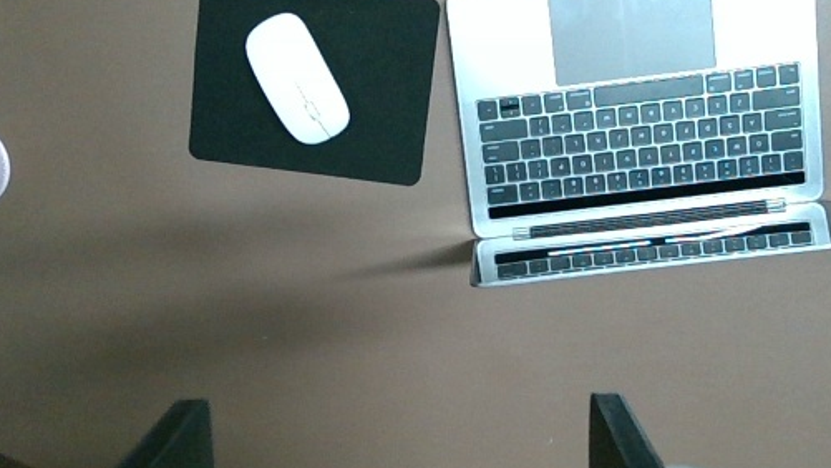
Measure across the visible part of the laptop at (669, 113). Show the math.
Physical size ~ 30.3 cm
Opposite edges: (462, 137), (818, 97)
Size in the image = sqrt((818 - 462)**2 + (137 - 97)**2) = 358 px
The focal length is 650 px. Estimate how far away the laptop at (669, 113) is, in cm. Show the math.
Distance = focal length * physical size / size in the image = 650 * 30.3 / 358 = 55.0 cm
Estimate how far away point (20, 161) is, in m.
0.57
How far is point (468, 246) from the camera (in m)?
0.57
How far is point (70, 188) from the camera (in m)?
0.57
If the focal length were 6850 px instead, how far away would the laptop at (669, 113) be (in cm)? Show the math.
Distance = focal length * physical size / size in the image = 6850 * 30.3 / 358 = 579.8 cm
